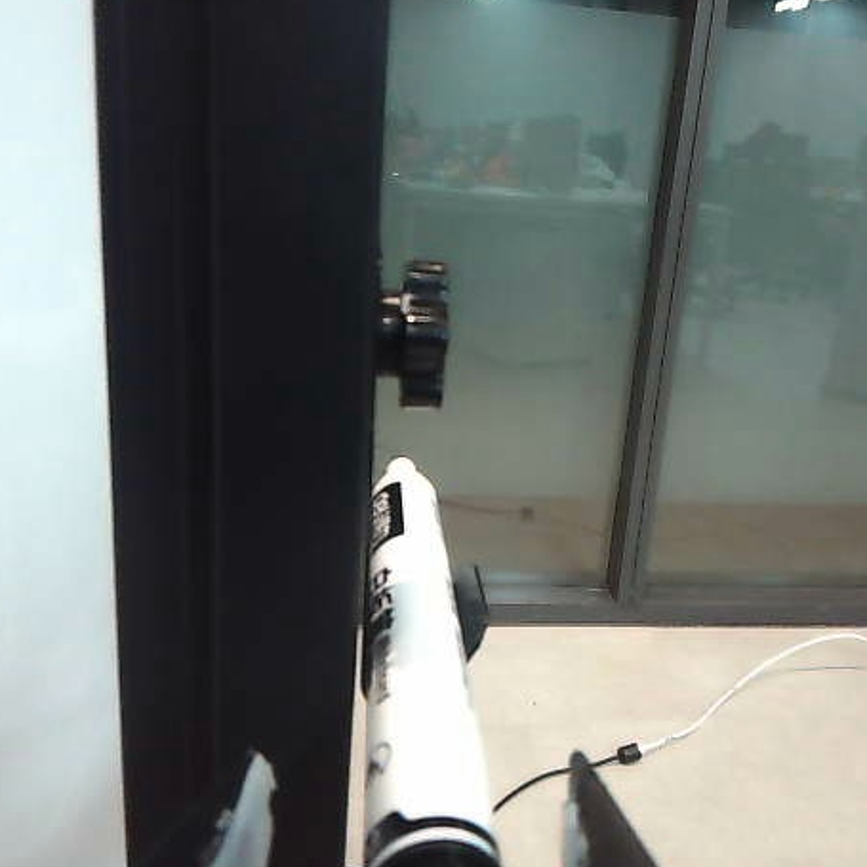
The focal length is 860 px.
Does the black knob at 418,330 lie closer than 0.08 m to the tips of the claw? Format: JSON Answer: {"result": true}
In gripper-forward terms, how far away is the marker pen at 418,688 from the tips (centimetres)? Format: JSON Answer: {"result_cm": 1.9}
